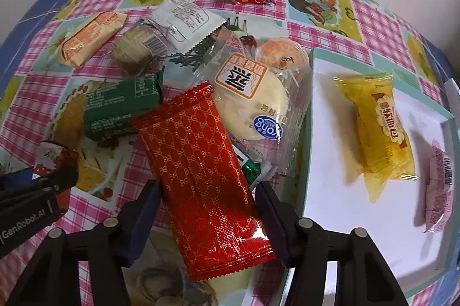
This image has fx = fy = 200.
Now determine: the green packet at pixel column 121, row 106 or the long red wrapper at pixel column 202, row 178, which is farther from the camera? The green packet.
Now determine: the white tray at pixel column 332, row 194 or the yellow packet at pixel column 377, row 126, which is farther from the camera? The white tray.
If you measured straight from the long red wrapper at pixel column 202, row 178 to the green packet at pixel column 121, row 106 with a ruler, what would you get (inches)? 3.5 inches.
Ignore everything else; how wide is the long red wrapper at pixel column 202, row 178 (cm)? 4.9 centimetres.
